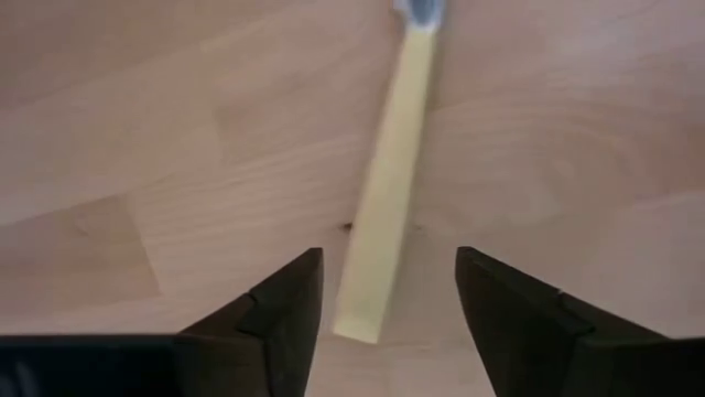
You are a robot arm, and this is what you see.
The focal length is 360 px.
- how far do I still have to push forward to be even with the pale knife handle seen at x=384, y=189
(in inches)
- 1.3 inches.
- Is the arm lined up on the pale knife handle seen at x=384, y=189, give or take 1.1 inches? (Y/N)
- Y.
